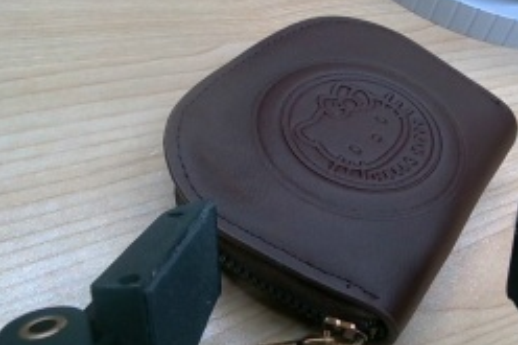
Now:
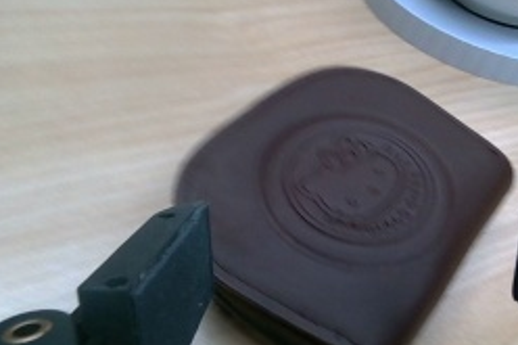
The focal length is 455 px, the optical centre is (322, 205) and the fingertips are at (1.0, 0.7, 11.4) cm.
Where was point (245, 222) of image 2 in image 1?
[243, 169]
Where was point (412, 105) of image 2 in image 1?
[412, 56]
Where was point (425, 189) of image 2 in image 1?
[430, 138]
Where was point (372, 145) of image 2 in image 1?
[374, 94]
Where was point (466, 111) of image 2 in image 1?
[463, 69]
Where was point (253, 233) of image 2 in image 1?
[254, 180]
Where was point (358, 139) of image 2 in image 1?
[358, 87]
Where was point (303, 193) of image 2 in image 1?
[304, 140]
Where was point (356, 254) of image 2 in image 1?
[363, 201]
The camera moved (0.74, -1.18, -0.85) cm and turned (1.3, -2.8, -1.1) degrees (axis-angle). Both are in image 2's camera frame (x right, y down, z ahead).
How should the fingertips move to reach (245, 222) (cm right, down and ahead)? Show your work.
Match in image 1: (243, 169)
Lens distortion: small
Corrected for the turn = (243, 169) rotated by (-1.3, 2.8, 1.1) degrees = (266, 178)
Parallax in y = 178 - 222 = -44 px
Pixels from centre = 178 - 205 = -27 px
Depth = (focal length × move down - pixels from centre × move ahead) / parallax = (455 × (-1.18) - (-27) × (-0.85)) / (-44) = (-536.9 - 22.95) / (-44) = -559.85 / (-44) = 12.7 cm
Right of the camera = (x - centre x) × depth / focal length = (245 - 322) × 12.7 / 455 = -2.1 cm
Down from the camera = (y - centre y) × depth / focal length = (222 - 205) × 12.7 / 455 = 0.5 cm
Offset = (right, down, depth) - fingertips = (-2.1, 0.5, 12.7) - (1.0, 0.7, 11.4) = (-3.1, -0.2, 1.3) cm
Between the fingers? maybe
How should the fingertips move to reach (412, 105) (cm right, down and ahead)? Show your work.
Match in image 1: (412, 56)
Lens distortion: small
Corrected for the turn = (412, 56) rotated by (-1.3, 2.8, 1.1) degrees = (437, 68)
Parallax in y = 68 - 105 = -37 px
Pixels from centre = 68 - 205 = -137 px
Depth = (focal length × move down - pixels from centre × move ahead) / parallax = (455 × (-1.18) - (-137) × (-0.85)) / (-37) = (-536.9 - 116.45) / (-37) = -653.35 / (-37) = 17.7 cm
Right of the camera = (x - centre x) × depth / focal length = (412 - 322) × 17.7 / 455 = 3.5 cm
Down from the camera = (y - centre y) × depth / focal length = (105 - 205) × 17.7 / 455 = -3.9 cm
Offset = (right, down, depth) - fingertips = (3.5, -3.9, 17.7) - (1.0, 0.7, 11.4) = (2.5, -4.6, 6.3) cm
Between the fingers? no
